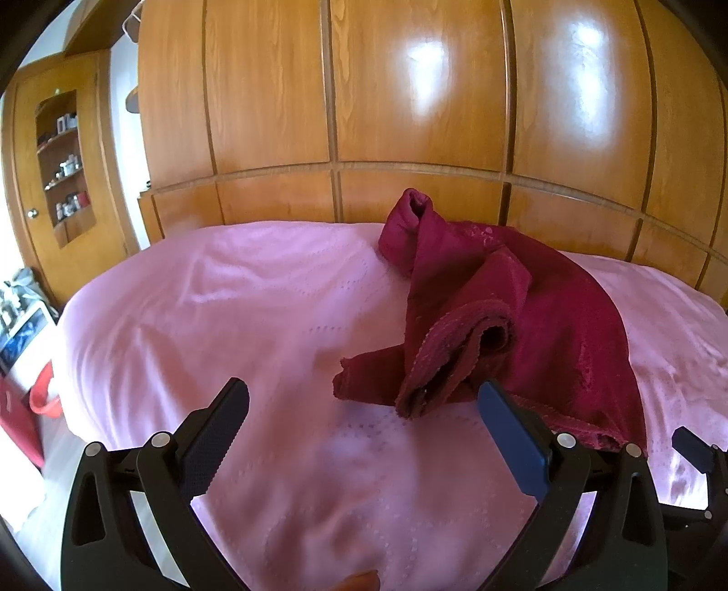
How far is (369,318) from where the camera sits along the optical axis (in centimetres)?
36.6

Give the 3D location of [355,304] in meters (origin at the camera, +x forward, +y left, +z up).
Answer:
(0.392, 0.012, -0.004)

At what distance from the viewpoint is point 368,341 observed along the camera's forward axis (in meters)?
0.331

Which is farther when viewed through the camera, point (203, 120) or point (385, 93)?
point (203, 120)

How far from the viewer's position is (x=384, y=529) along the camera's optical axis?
15.9 cm

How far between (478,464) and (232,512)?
0.696ft

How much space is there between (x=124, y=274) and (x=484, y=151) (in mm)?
835

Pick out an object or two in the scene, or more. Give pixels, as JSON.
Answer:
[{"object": "shelved niche", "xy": [63, 159]}]

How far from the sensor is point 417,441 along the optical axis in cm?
22.4

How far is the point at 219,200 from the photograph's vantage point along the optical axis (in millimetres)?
712

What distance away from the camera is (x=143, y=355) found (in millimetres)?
292

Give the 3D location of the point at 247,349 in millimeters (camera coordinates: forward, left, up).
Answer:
(324, 145, -60)

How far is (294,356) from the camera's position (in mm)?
315

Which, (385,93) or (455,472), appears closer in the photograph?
(455,472)

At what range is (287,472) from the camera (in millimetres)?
202

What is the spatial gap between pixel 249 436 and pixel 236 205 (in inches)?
26.77

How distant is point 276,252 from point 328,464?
0.428 m

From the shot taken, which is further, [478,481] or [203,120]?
[203,120]
